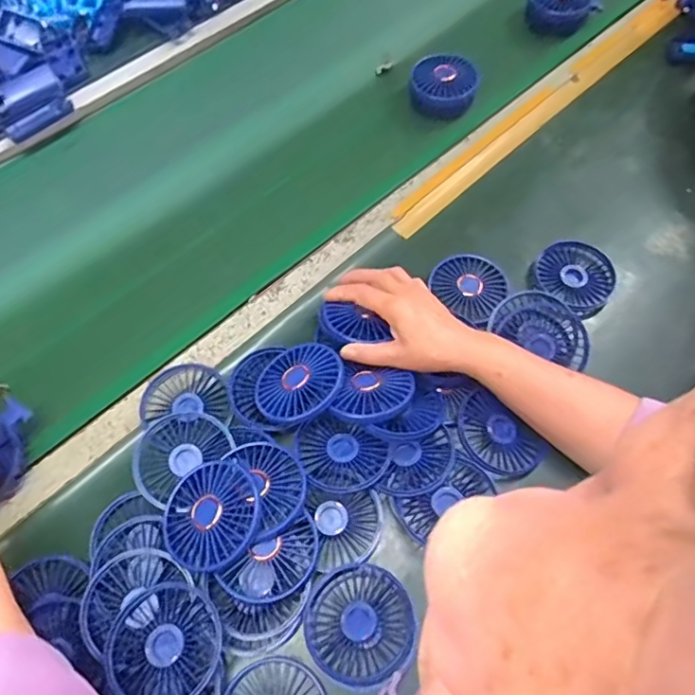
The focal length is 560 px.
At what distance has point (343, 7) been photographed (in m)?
0.837

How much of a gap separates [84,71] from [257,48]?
0.238m

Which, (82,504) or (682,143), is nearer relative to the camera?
(82,504)

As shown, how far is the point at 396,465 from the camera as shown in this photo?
0.509 meters

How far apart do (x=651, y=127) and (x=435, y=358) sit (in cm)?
48.9

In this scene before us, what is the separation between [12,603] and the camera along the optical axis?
0.390 m

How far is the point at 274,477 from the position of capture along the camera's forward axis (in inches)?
19.08

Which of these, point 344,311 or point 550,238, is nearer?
point 344,311

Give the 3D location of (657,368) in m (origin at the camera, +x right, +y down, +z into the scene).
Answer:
(0.381, 0.026, 0.685)

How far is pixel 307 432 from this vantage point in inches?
20.21

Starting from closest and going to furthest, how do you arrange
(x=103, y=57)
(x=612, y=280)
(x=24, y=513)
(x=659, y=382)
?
1. (x=24, y=513)
2. (x=612, y=280)
3. (x=659, y=382)
4. (x=103, y=57)

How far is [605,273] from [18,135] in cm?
74.5

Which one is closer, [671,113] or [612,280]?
[612,280]

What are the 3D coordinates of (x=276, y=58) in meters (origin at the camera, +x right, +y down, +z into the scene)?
(-0.104, -0.420, 0.812)

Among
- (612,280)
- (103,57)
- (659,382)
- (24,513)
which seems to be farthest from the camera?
(103,57)

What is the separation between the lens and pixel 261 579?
46.0 cm

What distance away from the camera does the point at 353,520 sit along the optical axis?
0.504 meters

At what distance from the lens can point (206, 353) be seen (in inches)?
22.98

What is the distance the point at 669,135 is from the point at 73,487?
2.664 ft

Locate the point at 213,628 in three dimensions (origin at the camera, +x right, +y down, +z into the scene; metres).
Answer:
(-0.107, 0.224, 0.446)

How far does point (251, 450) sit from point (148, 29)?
0.654 metres

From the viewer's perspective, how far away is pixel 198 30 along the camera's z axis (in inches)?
31.87

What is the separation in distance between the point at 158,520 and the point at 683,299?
0.605 m
